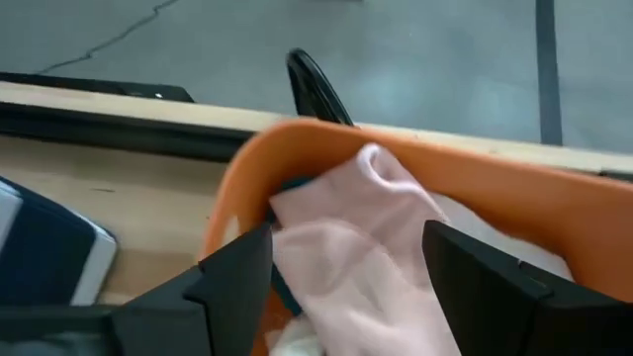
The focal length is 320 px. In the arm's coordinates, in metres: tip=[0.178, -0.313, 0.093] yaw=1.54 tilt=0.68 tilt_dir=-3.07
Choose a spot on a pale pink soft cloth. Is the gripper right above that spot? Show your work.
Pale pink soft cloth: pixel (360, 237)
Where the gripper would land: (353, 245)
Gap right in the picture ≈ 0.004 m
Gap up in the picture ≈ 0.004 m
Picture right, in the arm's axes = (cos(yaw), sin(yaw)) = (cos(1.54), sin(1.54)) = (0.031, 1.000)
Picture up, in the arm's axes = (-sin(yaw), cos(yaw)) = (-1.000, 0.031)
Move = gap right * picture right + gap up * picture up = 0.004 * (0.031, 1.000) + 0.004 * (-1.000, 0.031) = (-0.004, 0.004) m
New position = tip + move = (0.178, -0.313) + (-0.004, 0.004) = (0.174, -0.309) m
Length of the move = sqrt((-0.004)^2 + 0.004^2) = 0.006 m
Lined up (within 0.02 m)? 0.006 < 0.02, so yes
